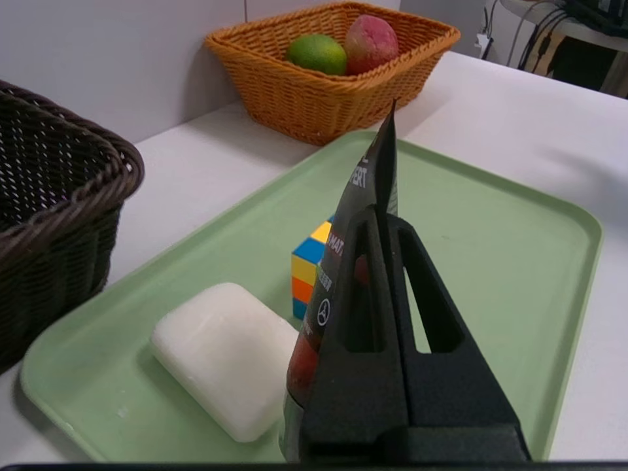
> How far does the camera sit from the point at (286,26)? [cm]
53.1 cm
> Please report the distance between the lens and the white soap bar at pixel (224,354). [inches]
8.9 in
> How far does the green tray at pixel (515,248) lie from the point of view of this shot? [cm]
34.0 cm
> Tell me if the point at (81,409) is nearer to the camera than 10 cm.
nope
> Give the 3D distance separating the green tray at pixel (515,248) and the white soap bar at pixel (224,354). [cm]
24.9 cm
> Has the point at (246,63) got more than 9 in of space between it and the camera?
yep
